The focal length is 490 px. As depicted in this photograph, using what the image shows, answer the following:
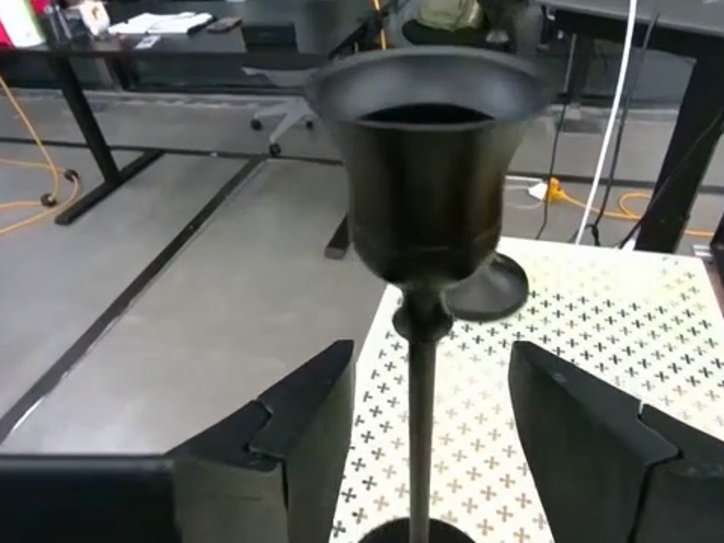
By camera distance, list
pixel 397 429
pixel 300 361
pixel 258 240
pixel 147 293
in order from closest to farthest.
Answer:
pixel 397 429
pixel 300 361
pixel 147 293
pixel 258 240

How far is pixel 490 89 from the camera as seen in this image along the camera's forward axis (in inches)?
2.70

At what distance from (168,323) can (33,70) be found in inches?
113.73

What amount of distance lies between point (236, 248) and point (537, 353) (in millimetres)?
2082

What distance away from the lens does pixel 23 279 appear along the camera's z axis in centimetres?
204.1

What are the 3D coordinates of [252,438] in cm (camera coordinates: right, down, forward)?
(-1.4, 2.1, 6.3)

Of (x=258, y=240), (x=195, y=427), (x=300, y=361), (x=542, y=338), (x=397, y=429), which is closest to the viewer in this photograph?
(x=397, y=429)

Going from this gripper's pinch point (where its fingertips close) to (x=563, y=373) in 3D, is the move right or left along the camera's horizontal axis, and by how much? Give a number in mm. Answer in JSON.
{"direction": "right", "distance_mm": 20}

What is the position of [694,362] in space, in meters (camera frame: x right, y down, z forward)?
(0.191, 0.052, 0.268)

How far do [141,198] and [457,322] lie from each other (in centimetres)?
248.3

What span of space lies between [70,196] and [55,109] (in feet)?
4.59

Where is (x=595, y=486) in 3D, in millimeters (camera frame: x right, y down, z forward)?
(34, 31, 69)

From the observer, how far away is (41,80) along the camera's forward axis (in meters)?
3.58

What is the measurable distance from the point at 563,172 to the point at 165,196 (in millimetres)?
1974

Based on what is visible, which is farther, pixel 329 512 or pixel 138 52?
pixel 138 52

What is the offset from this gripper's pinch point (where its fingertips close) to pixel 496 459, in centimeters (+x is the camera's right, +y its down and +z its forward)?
(5.1, 7.2, 12.7)

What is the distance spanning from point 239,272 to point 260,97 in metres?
1.87

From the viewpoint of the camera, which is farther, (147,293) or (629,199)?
(629,199)

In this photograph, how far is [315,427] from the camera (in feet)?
0.23

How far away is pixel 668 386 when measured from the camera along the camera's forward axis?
0.26m

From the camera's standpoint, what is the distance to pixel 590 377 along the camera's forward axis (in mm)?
83

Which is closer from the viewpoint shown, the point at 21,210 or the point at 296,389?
the point at 296,389

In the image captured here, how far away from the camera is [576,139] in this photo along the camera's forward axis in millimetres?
2624

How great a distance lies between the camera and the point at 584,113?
286.6cm

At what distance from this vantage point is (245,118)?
3.17 metres

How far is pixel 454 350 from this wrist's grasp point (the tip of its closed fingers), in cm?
18.9

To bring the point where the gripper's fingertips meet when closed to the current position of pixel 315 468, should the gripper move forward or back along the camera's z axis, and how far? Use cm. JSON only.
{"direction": "back", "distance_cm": 3.8}
